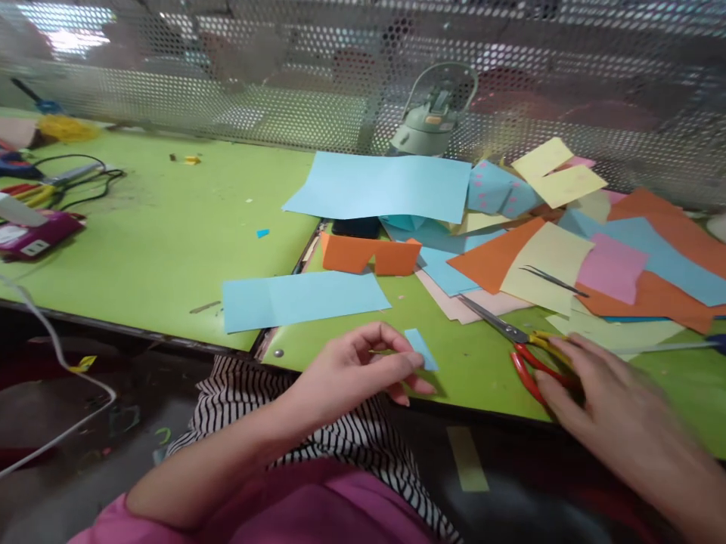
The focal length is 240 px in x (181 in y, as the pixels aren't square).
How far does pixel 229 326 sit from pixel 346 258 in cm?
18.0

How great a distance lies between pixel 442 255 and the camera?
1.290ft

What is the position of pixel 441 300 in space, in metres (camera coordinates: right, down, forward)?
(0.100, 0.049, 0.333)

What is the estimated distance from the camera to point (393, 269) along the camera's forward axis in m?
0.345

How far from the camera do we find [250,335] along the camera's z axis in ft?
0.818

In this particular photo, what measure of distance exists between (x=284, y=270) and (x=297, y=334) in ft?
0.375

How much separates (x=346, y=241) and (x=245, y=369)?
1.308 ft

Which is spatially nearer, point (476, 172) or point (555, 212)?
point (476, 172)

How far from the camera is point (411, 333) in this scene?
197 millimetres

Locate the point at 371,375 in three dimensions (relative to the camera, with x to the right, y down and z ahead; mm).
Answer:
(5, 95, 170)

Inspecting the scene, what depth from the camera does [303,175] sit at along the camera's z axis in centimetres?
48.2

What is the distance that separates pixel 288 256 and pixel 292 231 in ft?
0.216

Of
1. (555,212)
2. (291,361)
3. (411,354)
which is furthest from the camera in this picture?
(555,212)

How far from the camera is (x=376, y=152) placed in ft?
1.825

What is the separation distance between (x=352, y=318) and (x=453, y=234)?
267 mm

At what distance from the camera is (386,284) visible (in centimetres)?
33.5

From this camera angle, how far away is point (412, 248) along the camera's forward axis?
0.340 metres

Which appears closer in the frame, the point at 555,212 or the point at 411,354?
the point at 411,354

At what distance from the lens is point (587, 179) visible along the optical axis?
1.286 ft

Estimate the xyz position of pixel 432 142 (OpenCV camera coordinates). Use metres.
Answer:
(0.119, -0.301, 0.442)

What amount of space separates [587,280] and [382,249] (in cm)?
32.4

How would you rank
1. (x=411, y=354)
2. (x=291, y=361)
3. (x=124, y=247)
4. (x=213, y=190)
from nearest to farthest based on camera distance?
(x=411, y=354)
(x=291, y=361)
(x=124, y=247)
(x=213, y=190)
